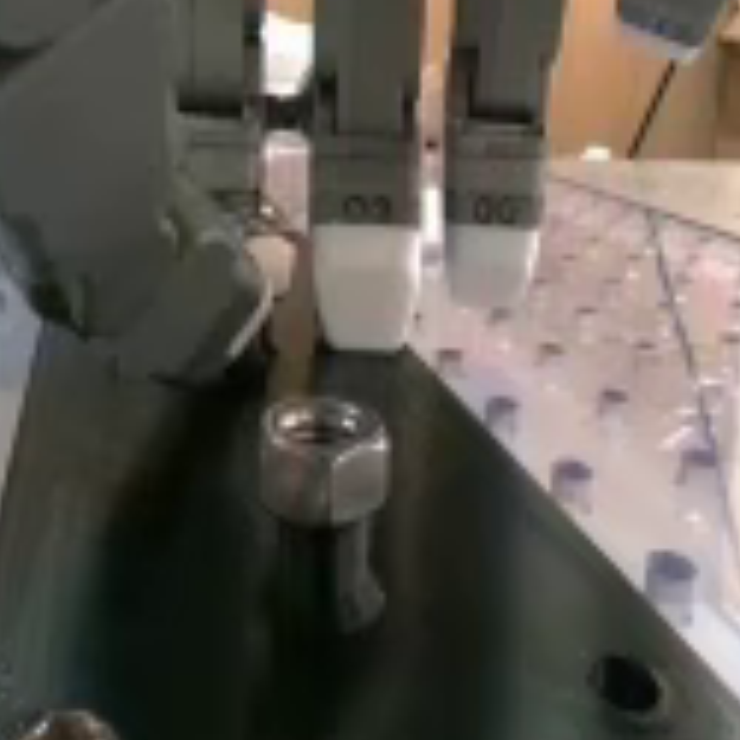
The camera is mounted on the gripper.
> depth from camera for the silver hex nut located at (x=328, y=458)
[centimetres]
7.8 cm
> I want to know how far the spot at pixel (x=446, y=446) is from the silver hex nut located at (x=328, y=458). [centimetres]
4.5 cm
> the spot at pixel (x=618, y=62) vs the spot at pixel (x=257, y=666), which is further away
the spot at pixel (x=618, y=62)
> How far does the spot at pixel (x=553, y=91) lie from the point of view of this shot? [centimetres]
298.0 cm
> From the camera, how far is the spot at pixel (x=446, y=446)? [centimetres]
12.0 cm
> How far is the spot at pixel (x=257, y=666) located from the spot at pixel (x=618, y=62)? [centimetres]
326.3 cm
